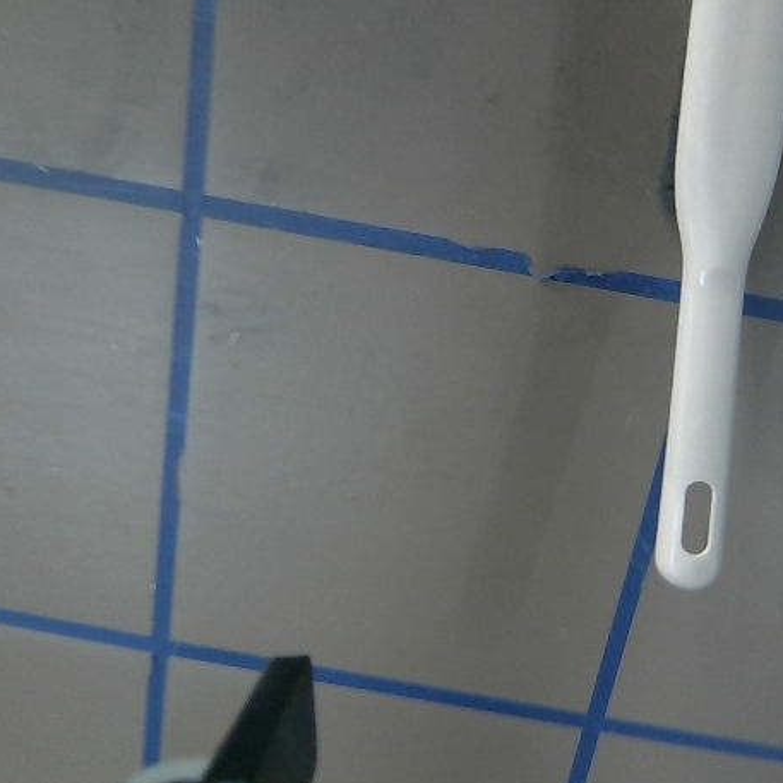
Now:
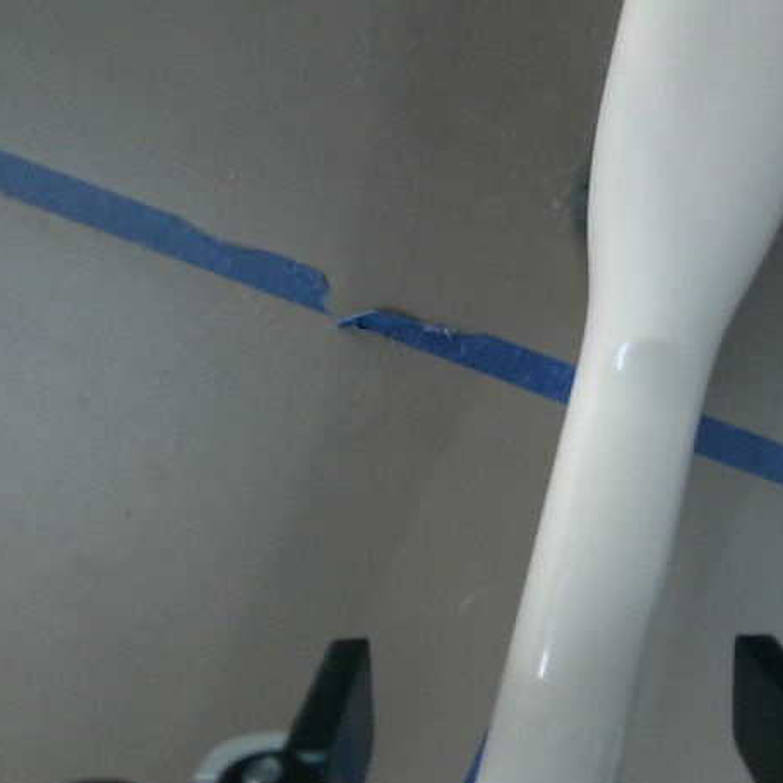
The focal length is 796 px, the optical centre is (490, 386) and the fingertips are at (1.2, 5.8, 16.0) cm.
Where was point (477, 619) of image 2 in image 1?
[636, 428]
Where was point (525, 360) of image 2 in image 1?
[643, 281]
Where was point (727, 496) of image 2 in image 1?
[767, 336]
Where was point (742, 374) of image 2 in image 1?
[766, 266]
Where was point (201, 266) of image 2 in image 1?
[461, 262]
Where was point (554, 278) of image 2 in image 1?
[654, 234]
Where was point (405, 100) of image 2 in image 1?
[560, 153]
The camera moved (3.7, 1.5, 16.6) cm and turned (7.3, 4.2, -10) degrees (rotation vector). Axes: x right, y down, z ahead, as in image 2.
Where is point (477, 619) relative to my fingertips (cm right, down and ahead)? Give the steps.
Same point in image 1: (636, 428)
Lens distortion: small
With the camera's turn undone = (636, 428) rotated by (-7.3, -4.2, 10) degrees = (560, 549)
Shift in x = 560 - 477 = 83 px
Pixels from centre = 560 - 490 = 70 px
Depth = (focal length * move right - pixels from centre * move ahead) / shift = (796 * 3.7 - 70 * 16.6) / 83 = (2945.2 - 1162) / 83 = 1783.2 / 83 = 21.5 cm
Right of the camera = (x - centre x) * depth / focal length = (477 - 490) * 21.5 / 796 = -0.4 cm
Down from the camera = (y - centre y) * depth / focal length = (619 - 386) * 21.5 / 796 = 6.3 cm
Offset = (right, down, depth) - fingertips = (-0.4, 6.3, 21.5) - (1.2, 5.8, 16.0) = (-1.6, 0.5, 5.5) cm
Between the fingers? no
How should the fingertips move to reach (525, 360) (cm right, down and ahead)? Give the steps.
Same point in image 1: (643, 281)
Lens distortion: small
With the camera's turn undone = (643, 281) rotated by (-7.3, -4.2, 10) degrees = (589, 406)
Shift in x = 589 - 525 = 64 px
Pixels from centre = 589 - 490 = 99 px
Depth = (focal length * move right - pixels from centre * move ahead) / shift = (796 * 3.7 - 99 * 16.6) / 64 = (2945.2 - 1643.4) / 64 = 1301.8 / 64 = 20.3 cm
Right of the camera = (x - centre x) * depth / focal length = (525 - 490) * 20.3 / 796 = 0.9 cm
Down from the camera = (y - centre y) * depth / focal length = (360 - 386) * 20.3 / 796 = -0.7 cm
Offset = (right, down, depth) - fingertips = (0.9, -0.7, 20.3) - (1.2, 5.8, 16.0) = (-0.3, -6.5, 4.3) cm
Between the fingers? no
